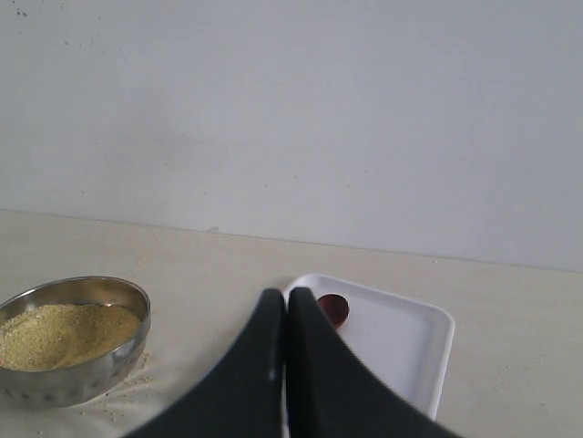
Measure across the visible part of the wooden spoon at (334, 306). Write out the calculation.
True size ~ 3.7 cm
Edges: (327, 294), (344, 321)
Size in pixels = sqrt((344 - 327)**2 + (321 - 294)**2) = 32 px
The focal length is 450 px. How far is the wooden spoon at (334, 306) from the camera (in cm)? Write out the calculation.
Depth = focal length * true size / size in pixels = 450 * 3.7 / 32 = 52.0 cm
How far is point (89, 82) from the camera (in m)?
0.667
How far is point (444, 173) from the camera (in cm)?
62.8
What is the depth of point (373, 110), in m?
0.609
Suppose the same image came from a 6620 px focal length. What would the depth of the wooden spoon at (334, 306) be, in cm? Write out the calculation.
Depth = focal length * true size / size in pixels = 6620 * 3.7 / 32 = 765.4 cm
